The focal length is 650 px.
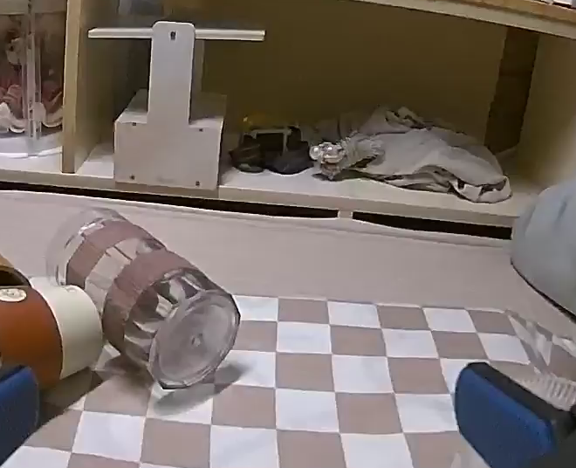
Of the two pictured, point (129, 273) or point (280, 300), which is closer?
point (129, 273)

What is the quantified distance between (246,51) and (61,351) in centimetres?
70.7

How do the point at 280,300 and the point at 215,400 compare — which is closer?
the point at 215,400

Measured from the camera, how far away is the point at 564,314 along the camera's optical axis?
69.5cm

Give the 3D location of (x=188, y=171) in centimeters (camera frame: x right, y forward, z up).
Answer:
(-12.0, 78.5, 7.6)

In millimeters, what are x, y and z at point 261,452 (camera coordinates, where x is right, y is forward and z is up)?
(-15, 373, -130)

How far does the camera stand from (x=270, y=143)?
2.885 feet

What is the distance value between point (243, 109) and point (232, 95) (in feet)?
0.09

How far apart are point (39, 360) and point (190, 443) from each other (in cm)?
10.2

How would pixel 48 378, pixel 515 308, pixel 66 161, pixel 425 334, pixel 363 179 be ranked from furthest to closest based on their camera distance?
pixel 363 179
pixel 66 161
pixel 515 308
pixel 425 334
pixel 48 378

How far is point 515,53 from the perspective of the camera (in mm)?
1008

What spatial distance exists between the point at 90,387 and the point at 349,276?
13.74 inches

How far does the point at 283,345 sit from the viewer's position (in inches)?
18.43

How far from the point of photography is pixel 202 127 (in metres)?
0.77

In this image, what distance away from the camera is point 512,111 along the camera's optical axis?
3.441 feet

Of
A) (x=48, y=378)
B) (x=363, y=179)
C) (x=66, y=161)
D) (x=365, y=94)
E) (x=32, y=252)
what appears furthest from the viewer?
(x=365, y=94)

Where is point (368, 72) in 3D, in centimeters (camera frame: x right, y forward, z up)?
(13.0, 100.7, 25.4)

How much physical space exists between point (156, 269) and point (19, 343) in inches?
4.01

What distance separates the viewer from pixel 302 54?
986 mm

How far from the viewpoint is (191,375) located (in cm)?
41.4

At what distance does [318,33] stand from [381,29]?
0.329 feet

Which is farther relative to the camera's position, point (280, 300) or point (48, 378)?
point (280, 300)

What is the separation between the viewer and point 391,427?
40.2 centimetres
